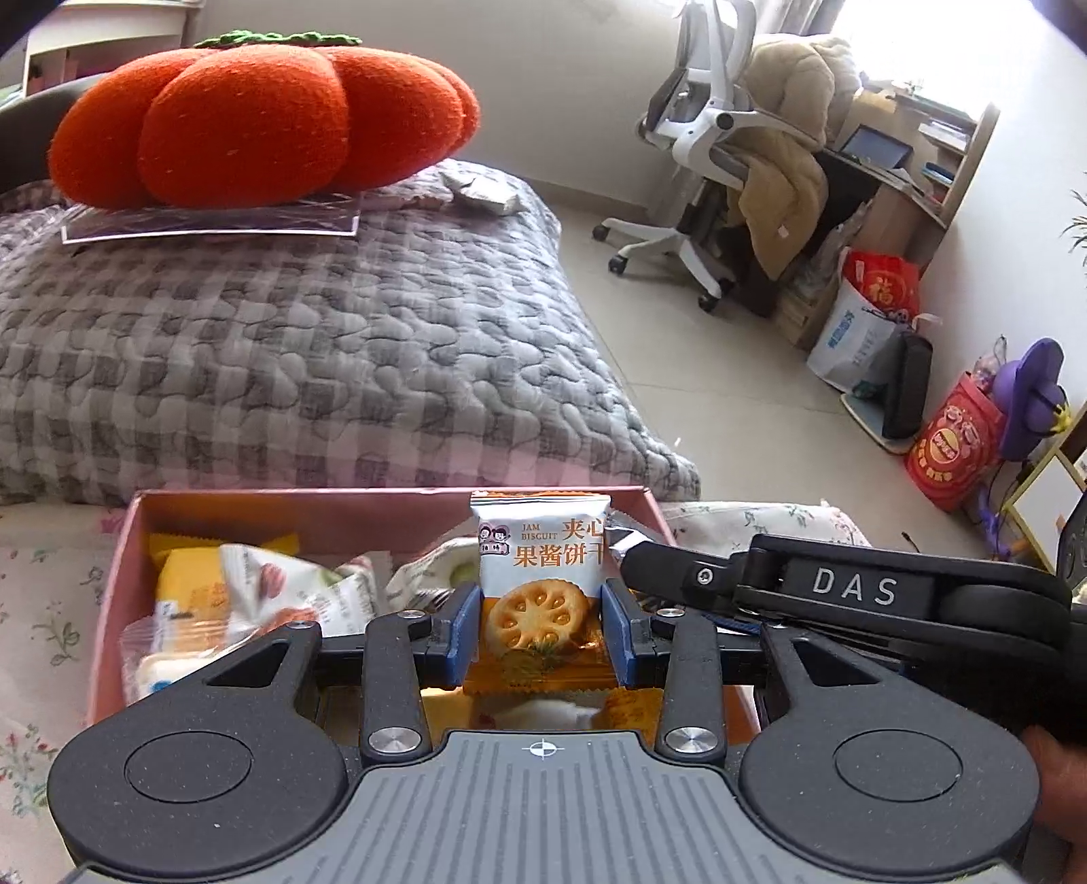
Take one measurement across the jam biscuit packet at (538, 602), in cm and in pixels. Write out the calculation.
Physical size ≈ 6.3 cm
Edge pixels: (537, 494), (539, 691)
Size in the image = √((539 - 537)² + (691 - 494)²) = 197 px
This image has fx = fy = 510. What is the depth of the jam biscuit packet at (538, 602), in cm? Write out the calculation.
Depth = focal length · physical size / size in the image = 510 · 6.3 / 197 = 16.3 cm
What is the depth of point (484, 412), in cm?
25.7
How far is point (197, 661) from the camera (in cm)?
12.2
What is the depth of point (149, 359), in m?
0.195
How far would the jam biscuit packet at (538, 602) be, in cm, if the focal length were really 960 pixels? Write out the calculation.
Depth = focal length · physical size / size in the image = 960 · 6.3 / 197 = 30.7 cm
